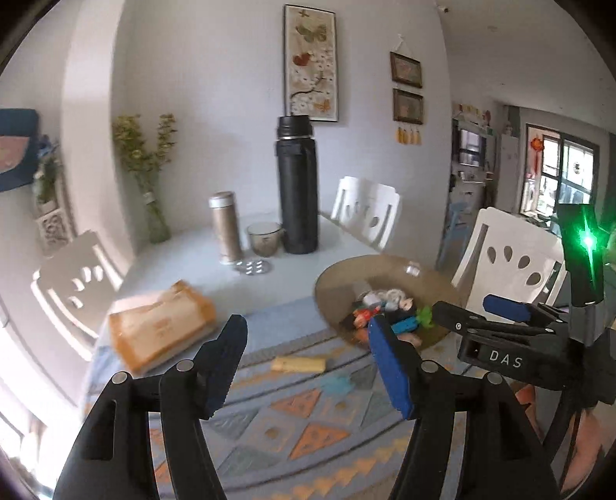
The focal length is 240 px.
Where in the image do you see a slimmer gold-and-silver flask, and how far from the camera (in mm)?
(225, 227), 614 mm

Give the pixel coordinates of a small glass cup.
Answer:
[264,239]

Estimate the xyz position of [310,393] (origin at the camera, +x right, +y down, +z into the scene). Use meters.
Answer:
(0.005, 0.204, 0.296)

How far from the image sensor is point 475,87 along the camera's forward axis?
2.804 m

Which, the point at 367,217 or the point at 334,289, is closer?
the point at 334,289

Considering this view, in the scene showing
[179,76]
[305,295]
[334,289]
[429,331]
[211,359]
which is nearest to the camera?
[211,359]

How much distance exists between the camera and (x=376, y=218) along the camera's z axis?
848 millimetres

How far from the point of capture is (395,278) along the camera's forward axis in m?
0.497

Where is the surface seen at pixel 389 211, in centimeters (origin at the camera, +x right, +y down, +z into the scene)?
(28.2, -13.5, 78.9)

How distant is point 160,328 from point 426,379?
387mm

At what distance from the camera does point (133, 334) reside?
0.285m

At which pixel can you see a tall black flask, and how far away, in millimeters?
(297,192), 611 millimeters

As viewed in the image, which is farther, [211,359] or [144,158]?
[144,158]

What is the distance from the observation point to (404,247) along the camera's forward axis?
1545mm

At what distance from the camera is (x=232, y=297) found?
51.1 cm

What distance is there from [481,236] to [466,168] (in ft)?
12.299

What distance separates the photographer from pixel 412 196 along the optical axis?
139.5cm

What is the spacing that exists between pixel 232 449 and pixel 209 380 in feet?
0.817

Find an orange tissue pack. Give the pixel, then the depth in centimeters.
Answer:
[161,324], 32.3 centimeters

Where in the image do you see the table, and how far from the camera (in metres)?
(215, 262), 0.668 metres

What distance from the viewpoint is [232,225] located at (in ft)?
2.039

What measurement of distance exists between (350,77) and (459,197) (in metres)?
3.384
